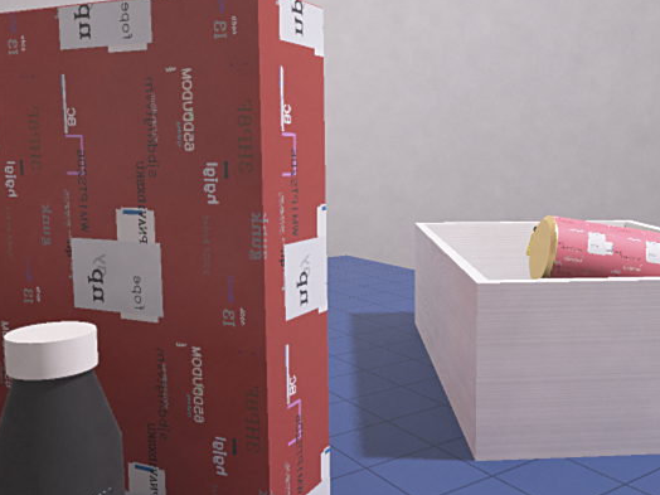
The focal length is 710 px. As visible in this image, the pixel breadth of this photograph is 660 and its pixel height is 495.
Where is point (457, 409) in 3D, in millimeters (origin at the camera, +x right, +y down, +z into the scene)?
(98, 124, 539)

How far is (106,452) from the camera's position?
26.7 cm

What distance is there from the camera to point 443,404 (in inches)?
22.59

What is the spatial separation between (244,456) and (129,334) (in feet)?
0.254

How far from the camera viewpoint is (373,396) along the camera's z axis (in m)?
0.600

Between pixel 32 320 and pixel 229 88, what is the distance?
0.161 metres

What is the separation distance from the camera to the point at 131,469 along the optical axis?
1.127 feet

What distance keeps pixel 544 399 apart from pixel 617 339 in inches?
2.47

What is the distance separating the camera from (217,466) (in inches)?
12.55

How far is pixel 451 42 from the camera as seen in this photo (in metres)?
2.799

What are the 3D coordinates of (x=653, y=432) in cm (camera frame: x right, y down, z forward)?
(21.8, 12.5, 46.5)

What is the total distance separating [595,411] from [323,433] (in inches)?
8.51

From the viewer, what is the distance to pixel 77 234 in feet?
1.120

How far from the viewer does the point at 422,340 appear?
0.767m

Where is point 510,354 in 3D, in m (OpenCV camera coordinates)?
(0.118, 0.070, 0.459)

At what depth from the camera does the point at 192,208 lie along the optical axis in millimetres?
308
